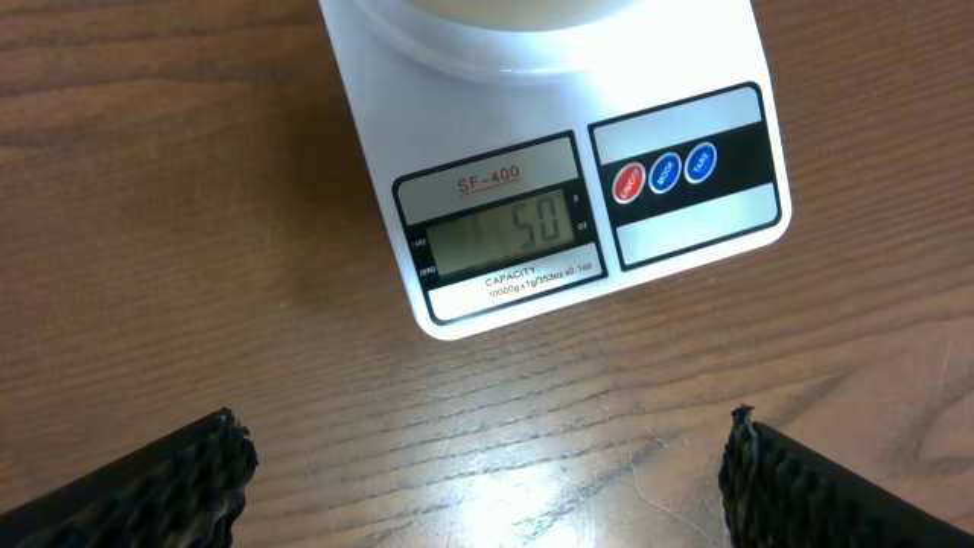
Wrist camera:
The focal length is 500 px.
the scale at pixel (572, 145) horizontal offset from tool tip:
right 3.0 cm
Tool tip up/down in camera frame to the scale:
up
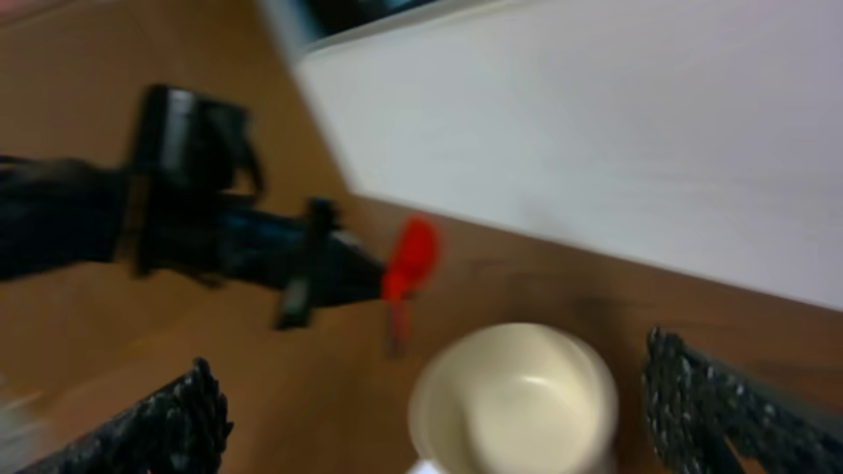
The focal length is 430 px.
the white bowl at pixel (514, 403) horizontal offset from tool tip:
right 9.7 cm
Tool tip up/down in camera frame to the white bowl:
down
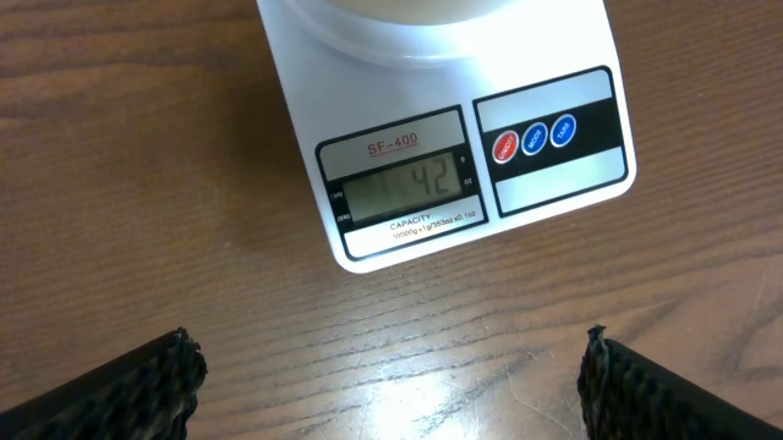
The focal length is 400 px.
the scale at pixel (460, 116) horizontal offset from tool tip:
right 3.0 cm
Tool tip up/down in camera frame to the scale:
up
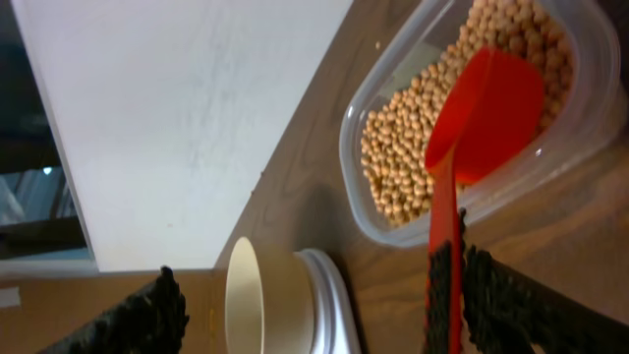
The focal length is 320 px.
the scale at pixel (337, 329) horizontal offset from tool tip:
right 2.5 cm
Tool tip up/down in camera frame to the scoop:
up
